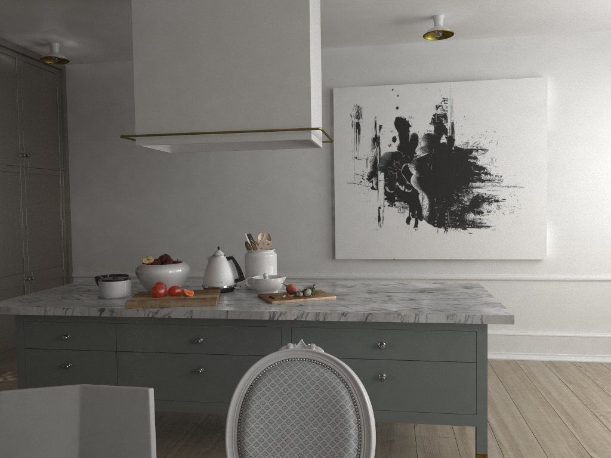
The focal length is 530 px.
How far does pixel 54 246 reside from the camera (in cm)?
432

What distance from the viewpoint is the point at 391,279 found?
161 inches

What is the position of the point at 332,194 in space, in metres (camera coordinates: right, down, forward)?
(0.21, -0.27, 4.13)

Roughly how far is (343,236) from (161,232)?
151 centimetres

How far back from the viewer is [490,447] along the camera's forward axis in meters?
2.52

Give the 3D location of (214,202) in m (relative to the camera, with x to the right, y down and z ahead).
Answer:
(-0.74, -0.21, 4.28)

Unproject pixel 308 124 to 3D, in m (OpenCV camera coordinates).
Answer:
(0.02, -0.50, 2.54)

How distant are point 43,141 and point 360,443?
3.90 metres

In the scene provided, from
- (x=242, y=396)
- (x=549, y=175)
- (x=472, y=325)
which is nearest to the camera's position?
(x=242, y=396)

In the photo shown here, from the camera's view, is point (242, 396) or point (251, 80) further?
point (251, 80)

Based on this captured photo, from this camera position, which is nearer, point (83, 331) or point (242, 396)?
point (242, 396)

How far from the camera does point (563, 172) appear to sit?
385 centimetres

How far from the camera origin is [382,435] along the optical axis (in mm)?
2673

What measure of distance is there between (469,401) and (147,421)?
57.3 inches

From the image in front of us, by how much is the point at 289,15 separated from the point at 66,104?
2.72m

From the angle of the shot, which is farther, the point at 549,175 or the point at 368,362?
the point at 549,175

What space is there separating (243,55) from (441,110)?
6.19ft

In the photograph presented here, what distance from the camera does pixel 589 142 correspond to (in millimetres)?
3813

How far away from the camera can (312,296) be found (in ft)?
8.19

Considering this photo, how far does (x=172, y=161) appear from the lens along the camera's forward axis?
432 cm

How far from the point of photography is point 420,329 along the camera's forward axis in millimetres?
2225

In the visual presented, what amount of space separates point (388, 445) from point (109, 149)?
10.6ft

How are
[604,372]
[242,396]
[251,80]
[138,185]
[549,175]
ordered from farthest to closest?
[138,185], [549,175], [604,372], [251,80], [242,396]
